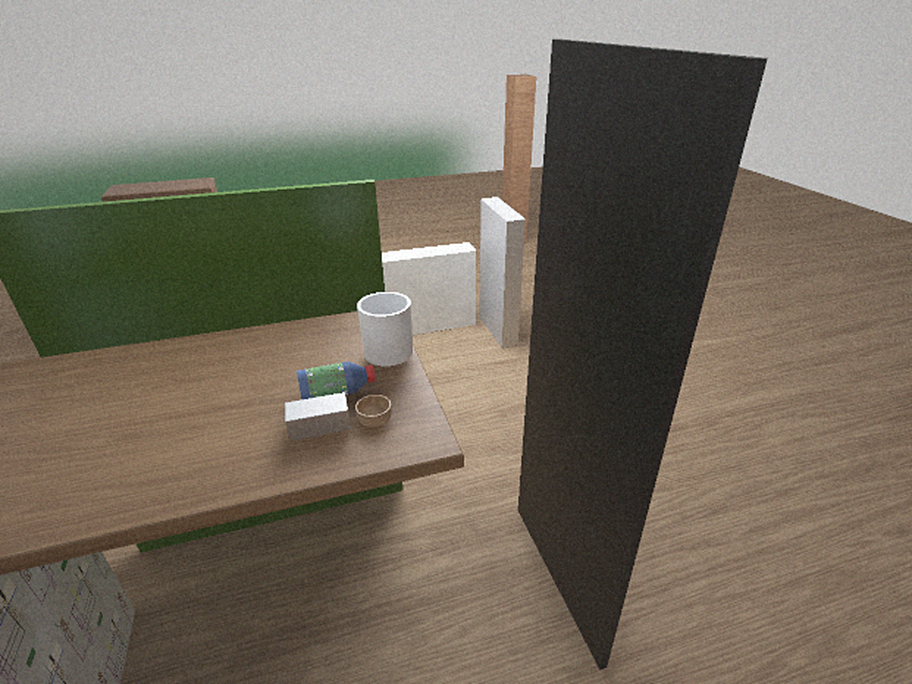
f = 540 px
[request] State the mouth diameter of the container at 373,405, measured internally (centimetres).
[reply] 5
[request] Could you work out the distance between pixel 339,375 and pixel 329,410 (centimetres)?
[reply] 8
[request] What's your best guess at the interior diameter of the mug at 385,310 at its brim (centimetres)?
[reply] 9
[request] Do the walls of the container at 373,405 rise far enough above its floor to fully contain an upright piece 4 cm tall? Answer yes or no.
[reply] No.
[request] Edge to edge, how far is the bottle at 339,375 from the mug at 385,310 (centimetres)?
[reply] 5
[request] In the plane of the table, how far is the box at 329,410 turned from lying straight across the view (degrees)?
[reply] 16
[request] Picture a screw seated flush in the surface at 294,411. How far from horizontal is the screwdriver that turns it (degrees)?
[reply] 89
